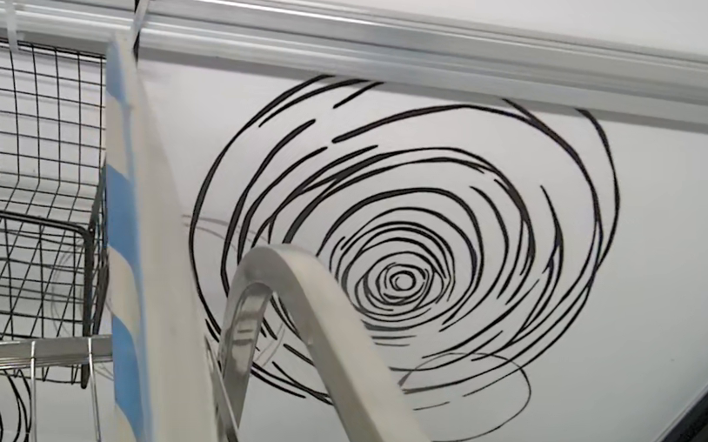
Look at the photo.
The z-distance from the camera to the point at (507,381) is 56.2 cm.
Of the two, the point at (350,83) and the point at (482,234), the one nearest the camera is the point at (350,83).
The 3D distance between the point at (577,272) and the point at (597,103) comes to 14.8 cm.
